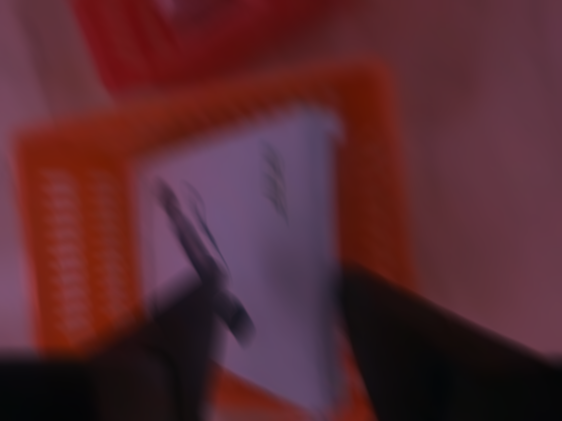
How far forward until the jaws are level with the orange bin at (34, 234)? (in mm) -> 43
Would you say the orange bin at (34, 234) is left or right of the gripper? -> left
